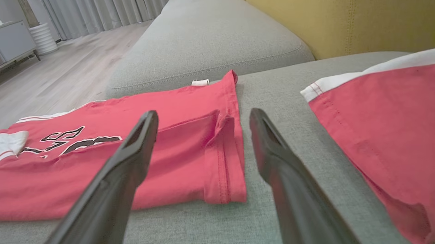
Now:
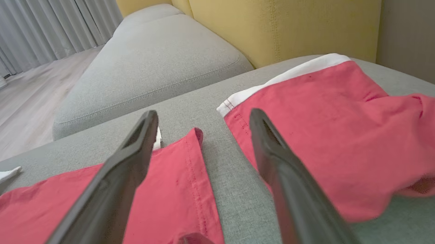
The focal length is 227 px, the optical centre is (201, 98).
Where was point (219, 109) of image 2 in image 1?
[303, 92]
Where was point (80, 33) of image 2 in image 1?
[128, 7]
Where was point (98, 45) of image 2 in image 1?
[143, 21]
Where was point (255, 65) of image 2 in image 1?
[316, 56]
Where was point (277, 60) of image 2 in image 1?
[346, 53]
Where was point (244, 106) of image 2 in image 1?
[336, 93]
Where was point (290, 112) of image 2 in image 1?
[399, 106]
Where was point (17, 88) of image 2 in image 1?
[67, 53]
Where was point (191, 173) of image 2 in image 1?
hidden
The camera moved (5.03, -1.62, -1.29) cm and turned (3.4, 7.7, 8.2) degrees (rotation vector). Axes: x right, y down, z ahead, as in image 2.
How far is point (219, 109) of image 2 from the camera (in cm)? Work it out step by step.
In image 1: (303, 92)
Lens distortion: small
Corrected for the turn = (303, 92) rotated by (-3.4, -7.7, -8.2) degrees = (267, 94)
Shift in x = 267 - 219 = 48 px
Pixels from centre = 267 - 201 = 66 px
Depth = (focal length * move right - pixels from centre * move ahead) / shift = (227 * 5.03 - 66 * (-1.29)) / 48 = (1141.81 - (-85.14)) / 48 = 1226.95 / 48 = 25.6 cm
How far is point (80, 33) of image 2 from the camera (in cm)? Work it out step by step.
In image 1: (128, 7)
Lens distortion: small
Corrected for the turn = (128, 7) rotated by (-3.4, -7.7, -8.2) degrees = (83, 31)
Shift in x = 83 - 80 = 3 px, too small to triangulate
Estimated depth ~ 327.2 cm
